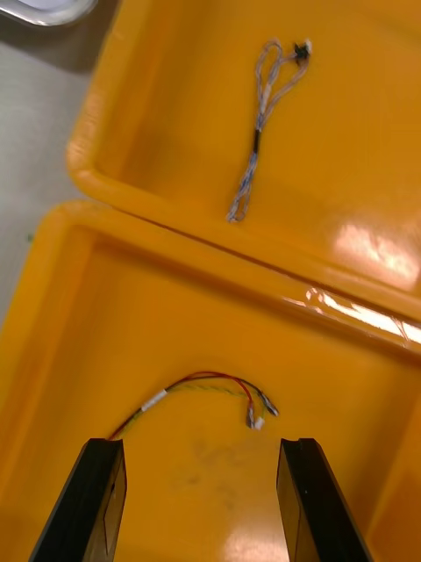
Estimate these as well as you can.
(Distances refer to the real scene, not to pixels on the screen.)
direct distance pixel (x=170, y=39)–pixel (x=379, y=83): 17.1 centimeters.
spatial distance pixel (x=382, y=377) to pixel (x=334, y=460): 8.2 centimeters.
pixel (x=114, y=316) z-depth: 26.7 centimeters.
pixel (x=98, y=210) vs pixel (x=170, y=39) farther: Pixel (x=170, y=39).
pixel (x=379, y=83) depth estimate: 28.0 centimeters.
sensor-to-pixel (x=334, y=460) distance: 29.2 centimeters.
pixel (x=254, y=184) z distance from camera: 27.4 centimeters.
